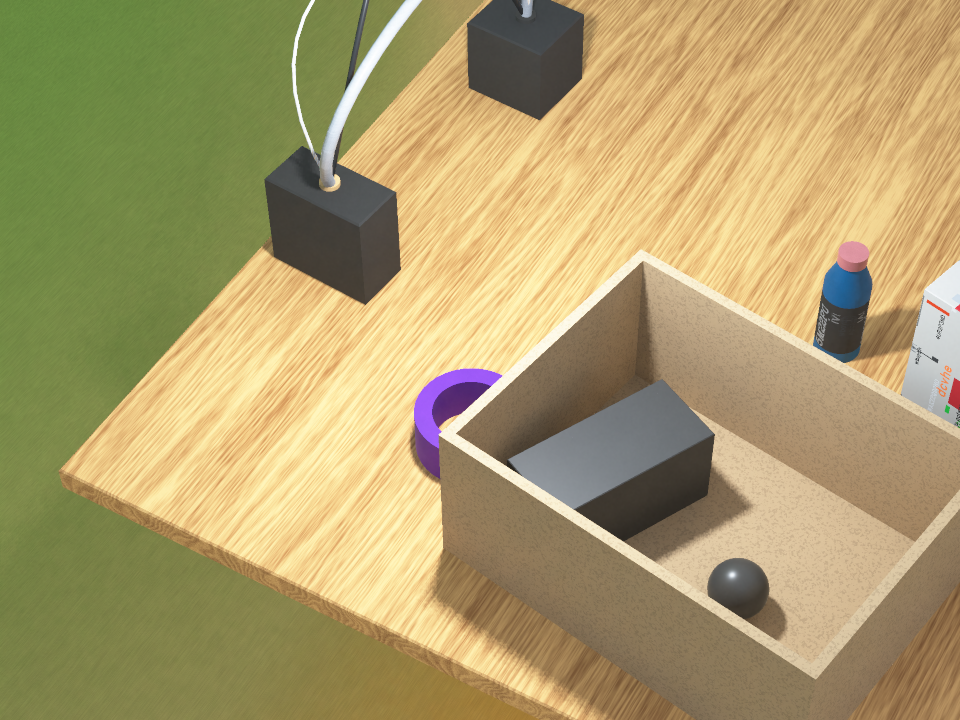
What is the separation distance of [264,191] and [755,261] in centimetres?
119.2

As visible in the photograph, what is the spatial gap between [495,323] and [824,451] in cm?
38.6

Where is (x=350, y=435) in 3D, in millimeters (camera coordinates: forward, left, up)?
(1985, 130, -76)

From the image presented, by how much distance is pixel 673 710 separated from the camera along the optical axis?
177.0 cm

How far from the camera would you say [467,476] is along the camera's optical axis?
1.775 meters

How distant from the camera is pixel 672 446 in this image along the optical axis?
1.845 m

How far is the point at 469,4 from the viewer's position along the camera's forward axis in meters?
3.438

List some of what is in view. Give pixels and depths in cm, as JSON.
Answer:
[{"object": "box", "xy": [626, 462], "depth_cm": 183.3}, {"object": "bottle", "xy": [844, 303], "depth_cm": 197.4}]

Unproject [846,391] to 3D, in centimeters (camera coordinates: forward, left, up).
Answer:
(181.9, -33.6, -2.9)

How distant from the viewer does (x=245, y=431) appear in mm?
1990

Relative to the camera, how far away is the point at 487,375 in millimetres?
1972

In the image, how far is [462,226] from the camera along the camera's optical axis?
218.0cm

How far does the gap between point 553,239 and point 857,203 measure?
342 millimetres

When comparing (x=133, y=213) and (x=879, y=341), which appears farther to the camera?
(x=133, y=213)

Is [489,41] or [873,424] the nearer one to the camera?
[873,424]

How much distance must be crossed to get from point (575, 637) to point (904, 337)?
20.13 inches

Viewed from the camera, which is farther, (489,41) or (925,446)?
(489,41)

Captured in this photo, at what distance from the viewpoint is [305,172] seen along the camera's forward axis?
206.6cm
